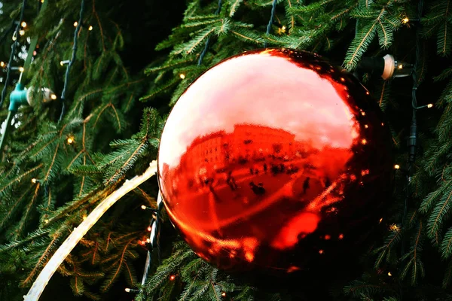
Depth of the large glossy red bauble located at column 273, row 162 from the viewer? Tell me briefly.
It's 0.813 m away.
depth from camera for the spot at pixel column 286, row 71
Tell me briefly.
Its depth is about 0.869 m.
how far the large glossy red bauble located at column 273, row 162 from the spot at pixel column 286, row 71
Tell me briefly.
Around 0.130 m, point to point.
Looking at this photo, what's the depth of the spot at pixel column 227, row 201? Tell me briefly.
It's roughly 0.834 m from the lens.
